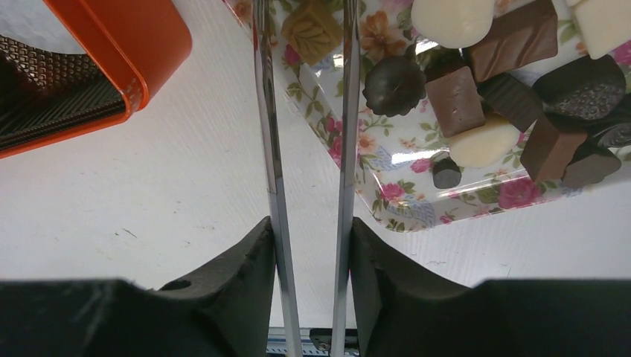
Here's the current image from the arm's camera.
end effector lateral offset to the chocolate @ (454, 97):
0.068 m right
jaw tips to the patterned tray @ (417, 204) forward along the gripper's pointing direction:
0.056 m
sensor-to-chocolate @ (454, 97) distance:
0.155 m
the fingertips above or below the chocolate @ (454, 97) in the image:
below
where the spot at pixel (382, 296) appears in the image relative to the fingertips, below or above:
below
